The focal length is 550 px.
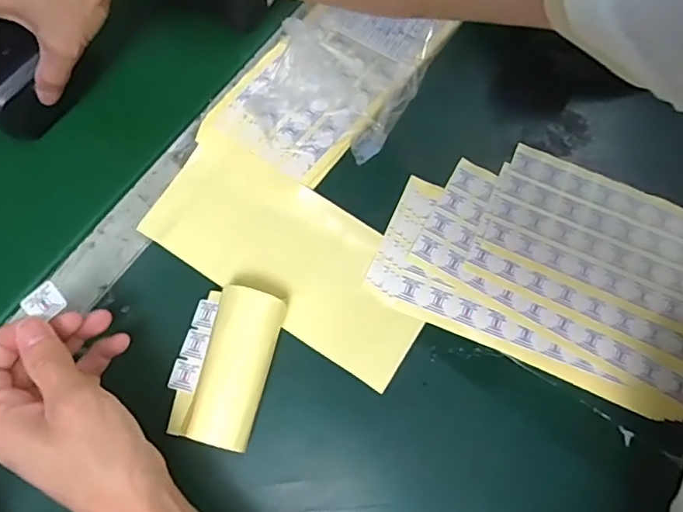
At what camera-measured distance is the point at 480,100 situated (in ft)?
1.46

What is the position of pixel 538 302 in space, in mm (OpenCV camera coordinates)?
(136, 32, 392)

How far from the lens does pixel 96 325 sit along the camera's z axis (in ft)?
1.04

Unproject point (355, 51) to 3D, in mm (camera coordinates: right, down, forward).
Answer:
(11, -158, 429)

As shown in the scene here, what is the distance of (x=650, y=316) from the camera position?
39.4 cm

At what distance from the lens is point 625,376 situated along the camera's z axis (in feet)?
1.25

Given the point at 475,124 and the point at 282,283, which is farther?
the point at 475,124

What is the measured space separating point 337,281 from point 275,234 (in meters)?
0.06

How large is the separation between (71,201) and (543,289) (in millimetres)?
452

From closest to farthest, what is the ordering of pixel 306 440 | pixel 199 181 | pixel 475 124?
pixel 306 440 → pixel 199 181 → pixel 475 124

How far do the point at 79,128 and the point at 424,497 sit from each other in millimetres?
456

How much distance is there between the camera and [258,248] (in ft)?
1.28

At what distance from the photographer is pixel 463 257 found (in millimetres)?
398

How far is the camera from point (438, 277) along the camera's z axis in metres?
0.39

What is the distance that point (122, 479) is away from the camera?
26.6cm

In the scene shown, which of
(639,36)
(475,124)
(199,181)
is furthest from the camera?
(475,124)

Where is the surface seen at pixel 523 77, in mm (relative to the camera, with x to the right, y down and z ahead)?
(143, -141, 445)

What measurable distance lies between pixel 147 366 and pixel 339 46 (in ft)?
0.91

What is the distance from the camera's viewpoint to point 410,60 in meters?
0.43

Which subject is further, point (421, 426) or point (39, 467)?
point (421, 426)

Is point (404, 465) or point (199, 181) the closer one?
point (404, 465)

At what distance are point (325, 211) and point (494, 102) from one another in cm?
16.5

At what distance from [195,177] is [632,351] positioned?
0.33 metres
